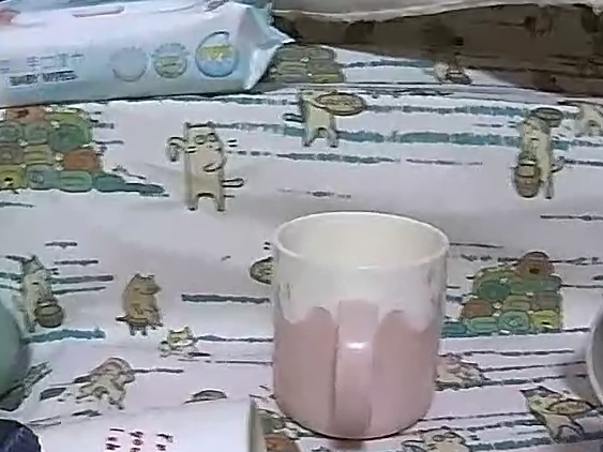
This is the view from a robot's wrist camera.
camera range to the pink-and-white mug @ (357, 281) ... 0.28 m.
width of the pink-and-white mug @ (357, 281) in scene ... 0.08 m.
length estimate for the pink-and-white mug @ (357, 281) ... 0.12 m.
